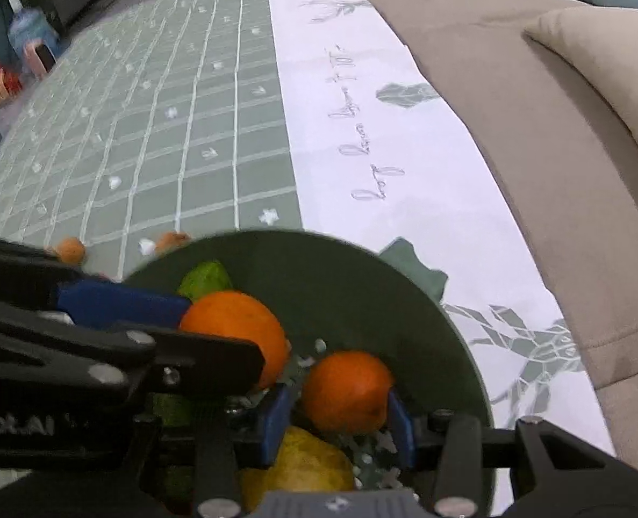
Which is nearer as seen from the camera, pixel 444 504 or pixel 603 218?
pixel 444 504

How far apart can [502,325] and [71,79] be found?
0.744 metres

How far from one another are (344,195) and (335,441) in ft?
0.589

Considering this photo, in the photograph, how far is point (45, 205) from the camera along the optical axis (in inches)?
14.25

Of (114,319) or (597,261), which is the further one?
(597,261)

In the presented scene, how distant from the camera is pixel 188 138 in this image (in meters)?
0.376

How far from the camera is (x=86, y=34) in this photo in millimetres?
726

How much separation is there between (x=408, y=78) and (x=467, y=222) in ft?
0.673

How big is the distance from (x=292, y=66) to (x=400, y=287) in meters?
0.365

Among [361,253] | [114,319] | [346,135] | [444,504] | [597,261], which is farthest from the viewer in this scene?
[346,135]

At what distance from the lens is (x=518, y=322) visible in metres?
0.228

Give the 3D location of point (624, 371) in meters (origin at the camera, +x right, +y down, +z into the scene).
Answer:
(0.222, 0.077, 0.221)

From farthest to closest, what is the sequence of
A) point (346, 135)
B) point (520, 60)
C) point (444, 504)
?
1. point (520, 60)
2. point (346, 135)
3. point (444, 504)

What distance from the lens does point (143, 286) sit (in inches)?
7.36

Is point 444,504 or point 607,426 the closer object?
point 444,504

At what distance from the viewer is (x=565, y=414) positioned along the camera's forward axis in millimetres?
189

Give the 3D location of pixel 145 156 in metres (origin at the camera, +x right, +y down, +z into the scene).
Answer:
(-0.175, -0.106, 0.372)

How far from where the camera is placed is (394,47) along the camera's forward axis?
0.440 m

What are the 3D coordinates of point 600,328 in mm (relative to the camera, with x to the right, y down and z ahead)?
(200, 45, 232)

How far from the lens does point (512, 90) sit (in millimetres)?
364

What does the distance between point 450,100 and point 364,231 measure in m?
0.189

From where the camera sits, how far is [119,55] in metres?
0.569

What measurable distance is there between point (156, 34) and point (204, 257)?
0.615m
